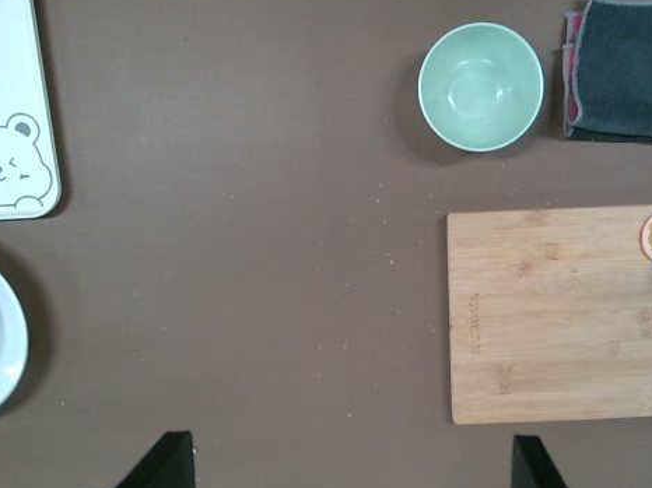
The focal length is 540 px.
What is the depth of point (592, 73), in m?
0.54
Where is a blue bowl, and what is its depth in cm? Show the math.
Location: (482, 73)
Edges: (481, 23), (481, 151)
Apparent size = 151 - 23 = 128 px
Real size ~ 12.0 cm
Distance from the camera = focal length * real size / apparent size = 540 * 12.0 / 128 = 50.6 cm
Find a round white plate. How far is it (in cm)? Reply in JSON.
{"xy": [0, 361], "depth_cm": 59.0}
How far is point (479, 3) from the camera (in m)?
0.55
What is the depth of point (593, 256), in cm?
57.7
